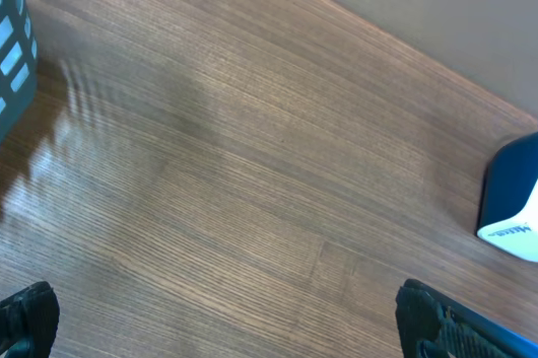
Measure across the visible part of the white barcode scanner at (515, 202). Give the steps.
Real size: about 12.0 cm
Opposite edges: (515, 141), (515, 255)
Size in pixels = 255 - 141 = 114 px
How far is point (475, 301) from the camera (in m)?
0.332
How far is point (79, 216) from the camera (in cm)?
26.6
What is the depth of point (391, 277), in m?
0.317
